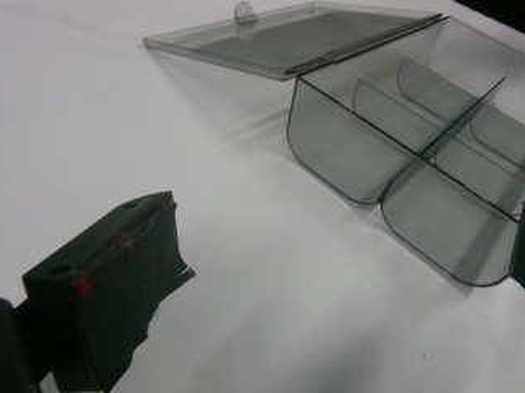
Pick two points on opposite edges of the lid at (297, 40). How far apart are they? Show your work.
Actual size ≈ 15.6 cm
Edge pixels: (145, 40), (388, 40)
Apparent size = 388 − 145 = 243 px
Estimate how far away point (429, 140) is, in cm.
22.8
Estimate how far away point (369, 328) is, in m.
0.136
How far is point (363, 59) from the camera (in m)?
0.200
